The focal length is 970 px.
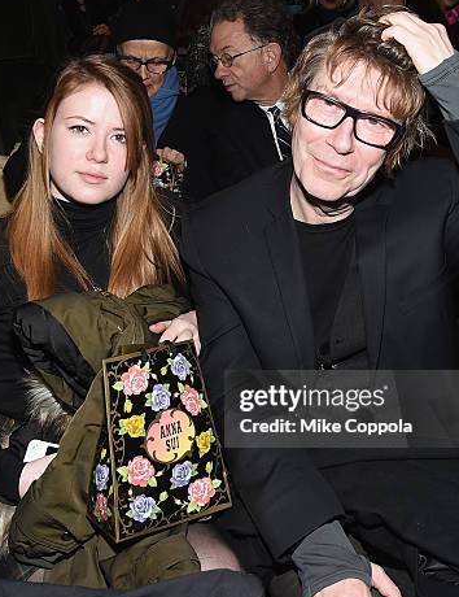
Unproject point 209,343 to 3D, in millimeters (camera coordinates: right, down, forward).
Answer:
(-39, 86, 1874)

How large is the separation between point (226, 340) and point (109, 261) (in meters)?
0.41

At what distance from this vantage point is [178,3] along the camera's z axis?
650 centimetres

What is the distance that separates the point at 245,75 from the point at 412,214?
67.0 inches

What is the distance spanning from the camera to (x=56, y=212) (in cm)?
210

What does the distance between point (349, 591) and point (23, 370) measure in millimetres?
821

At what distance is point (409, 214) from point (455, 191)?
0.33ft

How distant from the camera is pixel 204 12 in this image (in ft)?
19.2

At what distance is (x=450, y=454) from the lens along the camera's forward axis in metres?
1.72

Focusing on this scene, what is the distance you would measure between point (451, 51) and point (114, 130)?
75cm

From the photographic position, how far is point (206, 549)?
1755mm

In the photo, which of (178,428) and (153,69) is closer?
(178,428)

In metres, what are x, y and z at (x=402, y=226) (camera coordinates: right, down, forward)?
(0.33, -0.14, 1.86)

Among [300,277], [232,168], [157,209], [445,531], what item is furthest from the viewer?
[232,168]

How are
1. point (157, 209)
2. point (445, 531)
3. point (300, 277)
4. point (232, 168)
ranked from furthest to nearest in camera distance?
1. point (232, 168)
2. point (157, 209)
3. point (300, 277)
4. point (445, 531)

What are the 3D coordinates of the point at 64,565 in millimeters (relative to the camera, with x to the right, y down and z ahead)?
(-292, 471, 1739)

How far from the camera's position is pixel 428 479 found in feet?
5.37

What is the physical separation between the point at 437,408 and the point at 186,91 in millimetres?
2617

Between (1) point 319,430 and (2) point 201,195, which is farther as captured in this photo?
(2) point 201,195

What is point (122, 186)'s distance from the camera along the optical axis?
2.14 m

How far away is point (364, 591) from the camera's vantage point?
1.56 m

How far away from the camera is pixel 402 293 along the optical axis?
1.85m

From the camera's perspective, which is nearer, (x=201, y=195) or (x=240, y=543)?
(x=240, y=543)
